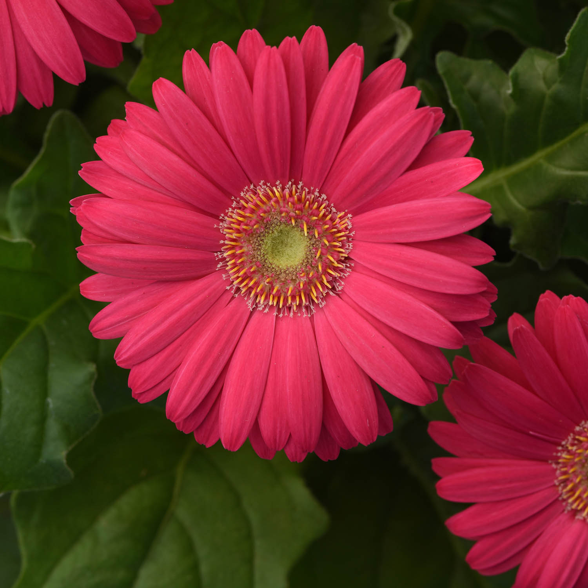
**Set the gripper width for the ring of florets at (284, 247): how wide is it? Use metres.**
Around 0.03 m across.

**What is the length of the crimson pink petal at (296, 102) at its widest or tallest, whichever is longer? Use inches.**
close to 1 in

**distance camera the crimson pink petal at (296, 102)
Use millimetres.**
That's 188 mm.

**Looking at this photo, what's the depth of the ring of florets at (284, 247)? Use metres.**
Roughly 0.23 m from the viewpoint.

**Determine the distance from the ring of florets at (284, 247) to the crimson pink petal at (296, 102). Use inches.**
Close to 2 in.

